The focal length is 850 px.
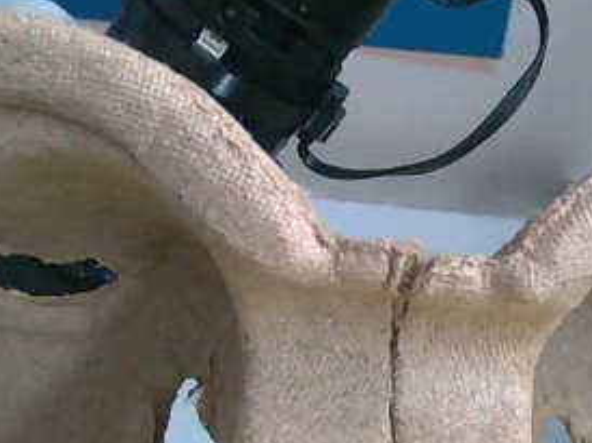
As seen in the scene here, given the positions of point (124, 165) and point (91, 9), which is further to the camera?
point (91, 9)

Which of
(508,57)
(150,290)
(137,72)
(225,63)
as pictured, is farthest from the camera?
(508,57)

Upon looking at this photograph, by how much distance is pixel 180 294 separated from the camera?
10.6 centimetres

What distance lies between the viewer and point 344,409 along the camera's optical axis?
2.98 inches

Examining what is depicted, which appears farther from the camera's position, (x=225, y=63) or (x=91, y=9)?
(x=91, y=9)

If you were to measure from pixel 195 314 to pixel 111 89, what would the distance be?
0.039 m

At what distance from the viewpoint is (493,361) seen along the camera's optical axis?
7.5 centimetres

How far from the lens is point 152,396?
0.109 m

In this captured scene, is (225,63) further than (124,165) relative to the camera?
Yes

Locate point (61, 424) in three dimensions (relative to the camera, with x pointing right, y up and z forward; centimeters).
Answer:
(-3.0, -2.6, 11.3)

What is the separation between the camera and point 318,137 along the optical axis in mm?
223

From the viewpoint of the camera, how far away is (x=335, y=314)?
76 millimetres

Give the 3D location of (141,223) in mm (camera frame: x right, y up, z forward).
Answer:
(-17, 0, 98)

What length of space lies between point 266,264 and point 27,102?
2.6cm

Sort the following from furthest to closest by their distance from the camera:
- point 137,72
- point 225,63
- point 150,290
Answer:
point 225,63 > point 150,290 > point 137,72

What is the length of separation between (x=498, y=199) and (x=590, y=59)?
17.0 centimetres

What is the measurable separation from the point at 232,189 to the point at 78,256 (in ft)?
0.135

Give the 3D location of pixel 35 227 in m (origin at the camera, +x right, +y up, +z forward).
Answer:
(-0.030, -0.001, 0.101)

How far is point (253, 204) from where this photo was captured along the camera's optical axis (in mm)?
74

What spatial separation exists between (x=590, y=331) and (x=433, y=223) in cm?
61.8

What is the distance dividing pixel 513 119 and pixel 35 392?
0.639m

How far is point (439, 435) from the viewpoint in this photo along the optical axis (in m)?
0.074

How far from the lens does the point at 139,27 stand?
0.213 meters
